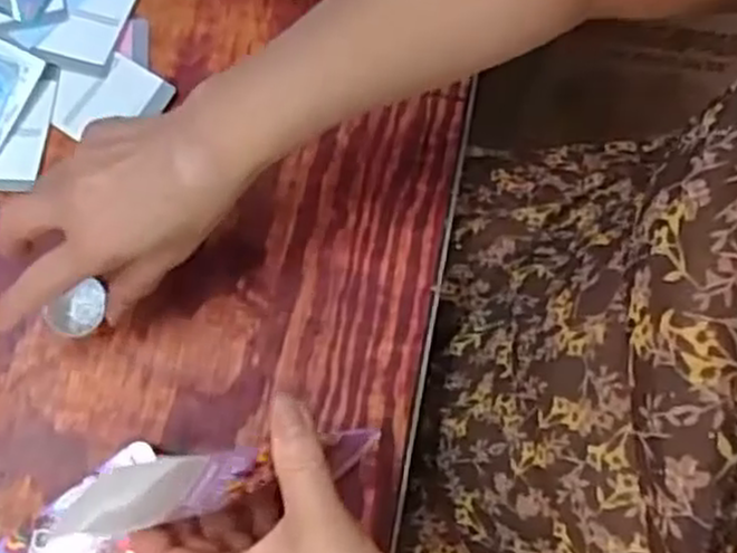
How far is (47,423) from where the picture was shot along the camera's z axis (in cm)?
49.1

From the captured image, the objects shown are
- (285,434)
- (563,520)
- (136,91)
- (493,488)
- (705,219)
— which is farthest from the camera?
(136,91)

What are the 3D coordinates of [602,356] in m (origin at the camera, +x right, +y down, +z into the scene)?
(0.109, 0.037, 0.417)

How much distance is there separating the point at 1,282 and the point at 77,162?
13.4cm

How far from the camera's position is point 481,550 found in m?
0.497

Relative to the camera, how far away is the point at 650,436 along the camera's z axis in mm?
293

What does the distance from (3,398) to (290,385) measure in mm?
169

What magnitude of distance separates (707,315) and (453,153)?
0.284m

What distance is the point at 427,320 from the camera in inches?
20.19

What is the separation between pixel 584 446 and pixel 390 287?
0.154 metres

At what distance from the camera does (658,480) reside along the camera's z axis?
11.31 inches

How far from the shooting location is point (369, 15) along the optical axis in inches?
15.82

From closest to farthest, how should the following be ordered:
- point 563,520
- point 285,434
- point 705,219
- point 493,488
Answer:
point 705,219 < point 285,434 < point 563,520 < point 493,488

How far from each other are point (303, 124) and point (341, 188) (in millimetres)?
119

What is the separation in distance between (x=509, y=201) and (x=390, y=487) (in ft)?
0.649

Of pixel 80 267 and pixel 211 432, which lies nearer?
pixel 80 267

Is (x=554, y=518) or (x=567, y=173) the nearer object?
(x=554, y=518)

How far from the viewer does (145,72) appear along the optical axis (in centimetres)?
54.0

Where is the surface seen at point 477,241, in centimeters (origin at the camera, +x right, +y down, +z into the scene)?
(6.9, -2.4, 55.7)

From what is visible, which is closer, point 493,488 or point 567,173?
point 493,488

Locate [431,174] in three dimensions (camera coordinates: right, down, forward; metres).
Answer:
(0.038, -0.065, 0.539)

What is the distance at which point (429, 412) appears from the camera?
1.785 feet

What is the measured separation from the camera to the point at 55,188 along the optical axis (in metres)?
0.415
